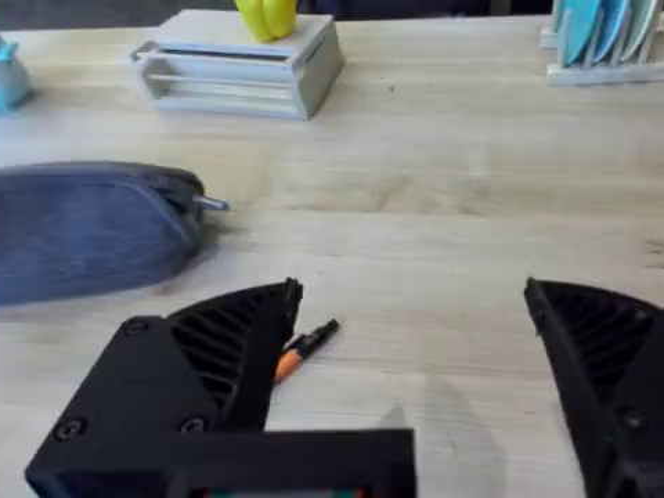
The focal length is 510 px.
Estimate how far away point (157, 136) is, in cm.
51.6
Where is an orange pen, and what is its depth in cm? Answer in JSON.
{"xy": [303, 345], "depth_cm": 34.8}
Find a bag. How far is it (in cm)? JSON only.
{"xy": [72, 227], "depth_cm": 36.9}
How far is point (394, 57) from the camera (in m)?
0.565
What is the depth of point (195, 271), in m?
0.406
